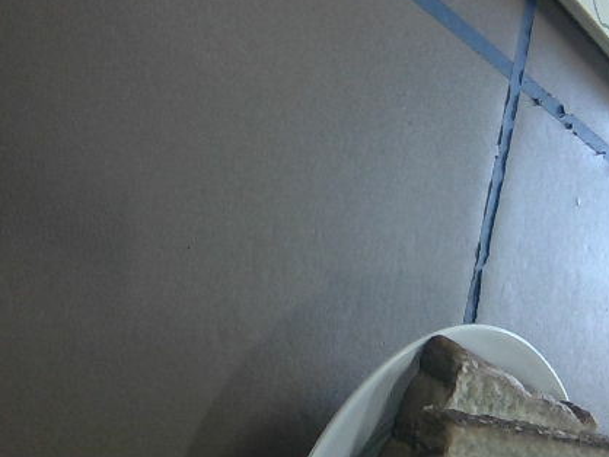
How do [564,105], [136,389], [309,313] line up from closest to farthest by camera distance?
[136,389] < [309,313] < [564,105]

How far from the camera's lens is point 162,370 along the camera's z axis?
0.216 meters

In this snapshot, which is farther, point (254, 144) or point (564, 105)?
point (564, 105)

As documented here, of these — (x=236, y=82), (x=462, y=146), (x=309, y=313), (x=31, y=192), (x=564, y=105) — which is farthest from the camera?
(x=564, y=105)

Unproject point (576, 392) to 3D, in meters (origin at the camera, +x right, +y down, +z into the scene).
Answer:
(0.155, 0.094, 0.383)

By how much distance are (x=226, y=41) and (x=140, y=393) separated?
0.118 meters

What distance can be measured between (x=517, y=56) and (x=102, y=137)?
0.233m

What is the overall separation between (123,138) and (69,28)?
0.035 metres

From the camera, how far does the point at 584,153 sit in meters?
0.393

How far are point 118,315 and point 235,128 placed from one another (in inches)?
2.86

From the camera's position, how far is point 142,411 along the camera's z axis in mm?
212

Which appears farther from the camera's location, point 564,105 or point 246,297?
point 564,105

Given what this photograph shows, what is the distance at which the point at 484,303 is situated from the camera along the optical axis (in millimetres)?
326

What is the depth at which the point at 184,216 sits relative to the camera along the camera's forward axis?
22.1 centimetres

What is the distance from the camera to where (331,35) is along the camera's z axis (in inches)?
10.24

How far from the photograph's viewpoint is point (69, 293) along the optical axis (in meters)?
0.197

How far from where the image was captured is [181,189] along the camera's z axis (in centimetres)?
22.0

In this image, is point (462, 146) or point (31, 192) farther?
point (462, 146)

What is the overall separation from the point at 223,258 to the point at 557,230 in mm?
219

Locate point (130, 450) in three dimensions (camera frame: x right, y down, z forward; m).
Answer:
(-0.052, 0.067, 0.209)

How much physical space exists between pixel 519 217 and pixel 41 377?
9.64 inches

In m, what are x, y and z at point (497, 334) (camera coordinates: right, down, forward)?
(0.079, 0.043, 0.277)

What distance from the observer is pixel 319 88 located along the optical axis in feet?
0.843
